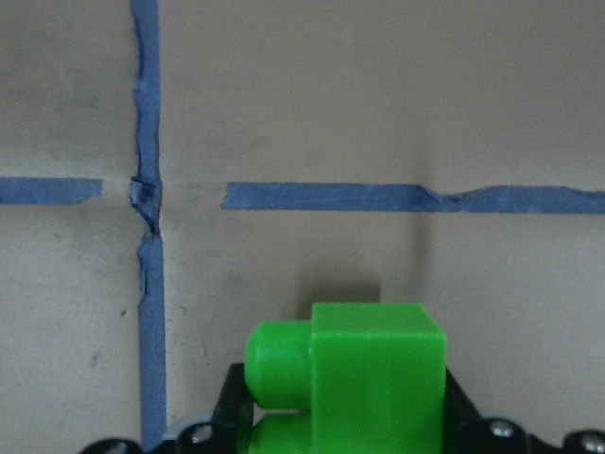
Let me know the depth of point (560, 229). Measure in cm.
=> Roughly 16.5 cm.
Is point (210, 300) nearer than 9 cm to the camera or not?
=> no
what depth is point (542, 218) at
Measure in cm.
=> It's about 16.5 cm away.
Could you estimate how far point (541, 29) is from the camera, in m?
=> 0.157 m from the camera.
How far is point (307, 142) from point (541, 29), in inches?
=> Straight line: 3.7 in.
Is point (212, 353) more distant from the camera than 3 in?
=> yes
